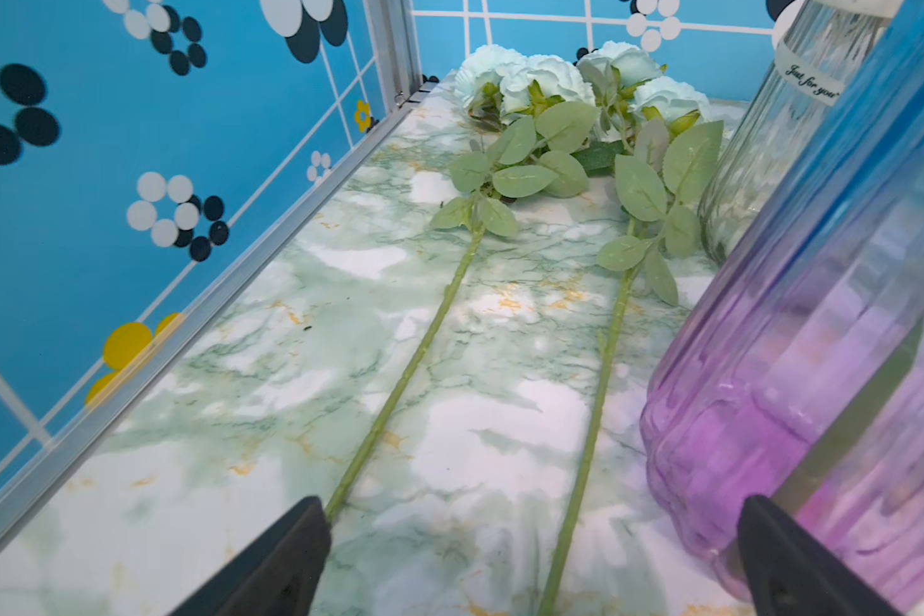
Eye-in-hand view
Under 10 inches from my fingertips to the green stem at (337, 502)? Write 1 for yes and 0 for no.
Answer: 1
